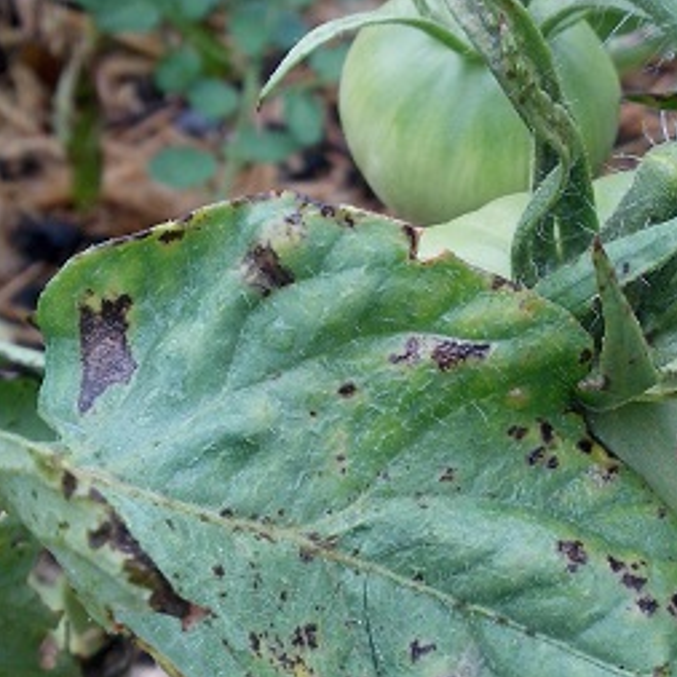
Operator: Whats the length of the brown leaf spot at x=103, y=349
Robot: 13 mm
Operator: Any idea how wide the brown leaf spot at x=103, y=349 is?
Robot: 6 mm
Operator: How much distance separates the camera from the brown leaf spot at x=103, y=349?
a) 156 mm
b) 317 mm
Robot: b)
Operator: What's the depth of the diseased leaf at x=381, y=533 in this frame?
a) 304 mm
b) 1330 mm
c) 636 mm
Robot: a)
